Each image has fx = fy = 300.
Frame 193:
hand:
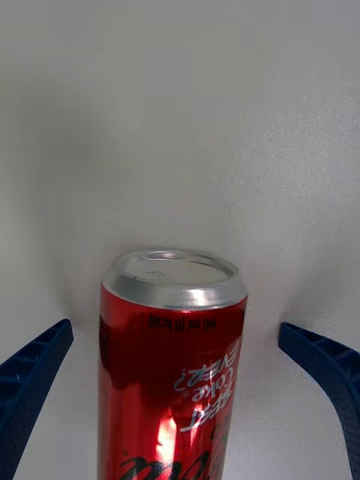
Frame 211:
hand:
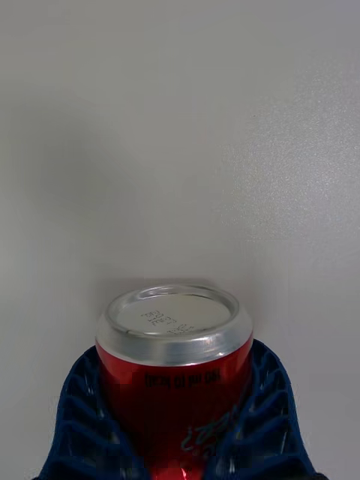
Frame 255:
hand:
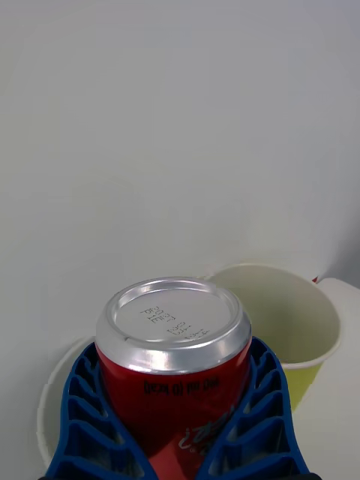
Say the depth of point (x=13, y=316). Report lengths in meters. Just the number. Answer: 0.301
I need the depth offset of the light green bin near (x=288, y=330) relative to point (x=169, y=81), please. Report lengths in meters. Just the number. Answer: 0.185
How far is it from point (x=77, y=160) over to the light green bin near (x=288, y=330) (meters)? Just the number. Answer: 0.426
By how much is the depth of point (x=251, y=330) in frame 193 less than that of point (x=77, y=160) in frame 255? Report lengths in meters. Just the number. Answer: 0.150
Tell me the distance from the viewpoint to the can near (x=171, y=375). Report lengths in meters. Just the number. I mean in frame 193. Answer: 0.087
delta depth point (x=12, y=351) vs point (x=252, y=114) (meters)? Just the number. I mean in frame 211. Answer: 0.023
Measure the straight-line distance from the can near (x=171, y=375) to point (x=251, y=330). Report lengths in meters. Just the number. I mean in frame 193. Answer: 0.062
